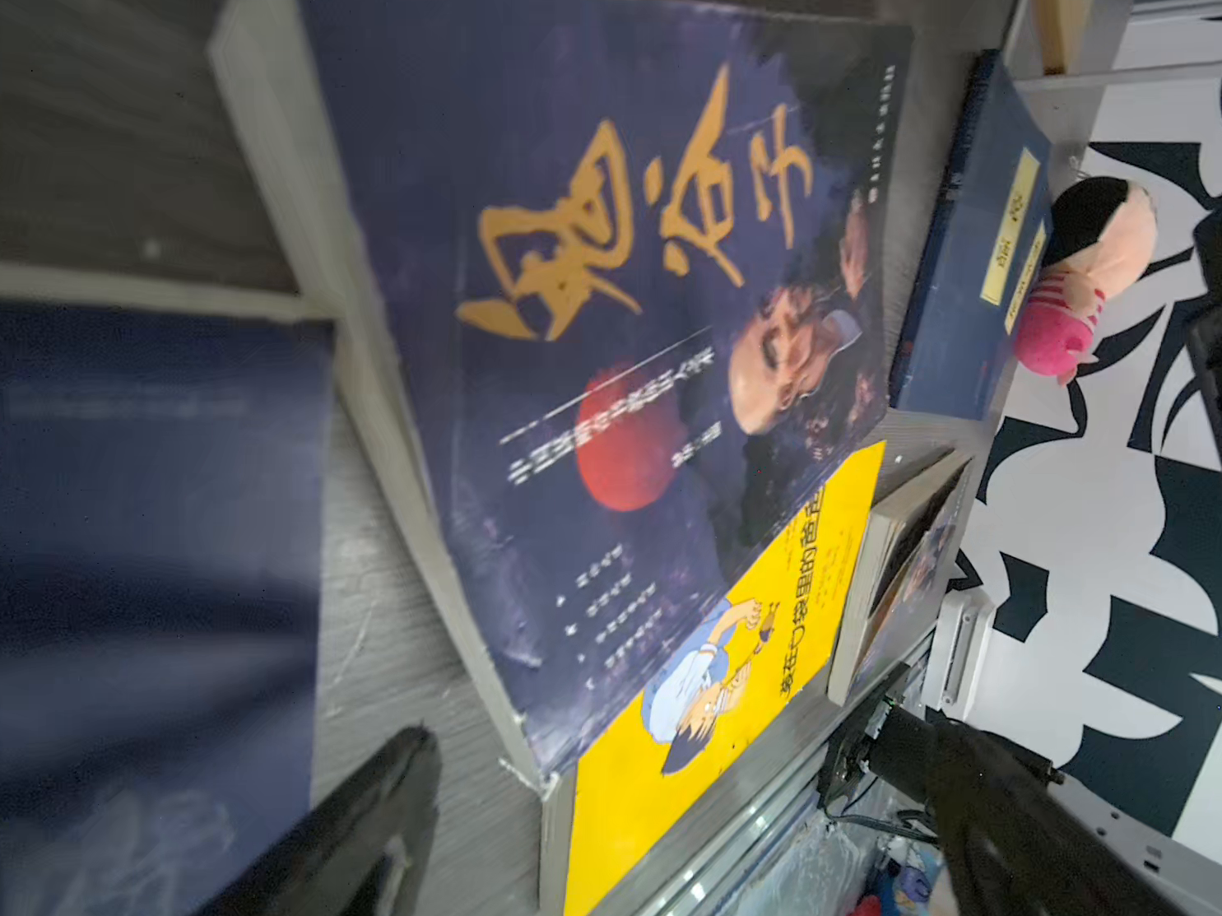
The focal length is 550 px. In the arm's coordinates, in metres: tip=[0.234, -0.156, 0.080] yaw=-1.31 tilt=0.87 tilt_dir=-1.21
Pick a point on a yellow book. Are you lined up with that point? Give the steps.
Yellow book: pixel (756, 649)
Where the gripper would land, going straight down: (522, 644)
Error right in the image ≈ 0.127 m
Error up in the image ≈ -0.095 m
Image right, in the arm's axes = (cos(yaw), sin(yaw)) = (cos(-1.31), sin(-1.31)) = (0.258, -0.966)
Image up, in the arm's axes = (-sin(yaw), cos(yaw)) = (0.966, 0.258)
Move = error right × image right + error up × image up = 0.127 × (0.258, -0.966) + (-0.095) × (0.966, 0.258) = (-0.059, -0.147) m
New position = tip + move = (0.234, -0.156) + (-0.059, -0.147) = (0.175, -0.303) m
Length of the move = √((-0.059)² + (-0.147)²) = 0.158 m
Lined up (within 0.02 m)? 0.158 ≥ 0.02, so no
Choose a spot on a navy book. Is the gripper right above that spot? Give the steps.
Navy book: pixel (992, 207)
Where the gripper would land, going straight down: (522, 644)
Error right in the image ≈ 0.360 m
Error up in the image ≈ 0.081 m
Image right, in the arm's axes = (cos(yaw), sin(yaw)) = (cos(-1.31), sin(-1.31)) = (0.258, -0.966)
Image up, in the arm's axes = (-sin(yaw), cos(yaw)) = (0.966, 0.258)
Move = error right × image right + error up × image up = 0.360 × (0.258, -0.966) + 0.081 × (0.966, 0.258) = (0.171, -0.327) m
New position = tip + move = (0.234, -0.156) + (0.171, -0.327) = (0.405, -0.483) m
Length of the move = √(0.171² + (-0.327)²) = 0.369 m
Lined up (within 0.02 m)? 0.369 ≥ 0.02, so no
